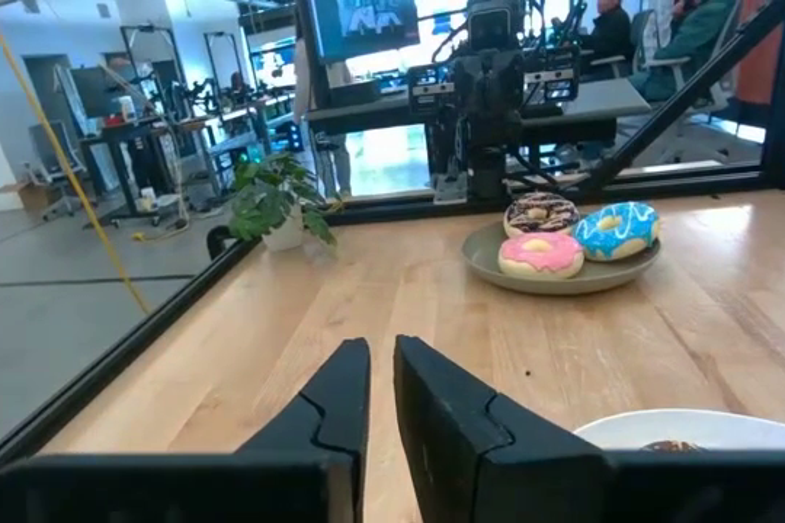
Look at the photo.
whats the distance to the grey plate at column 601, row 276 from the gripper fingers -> approximately 38.2 cm
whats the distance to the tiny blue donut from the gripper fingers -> approximately 44.8 cm
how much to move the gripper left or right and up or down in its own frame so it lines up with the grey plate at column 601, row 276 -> right 22.8 cm, then down 9.5 cm
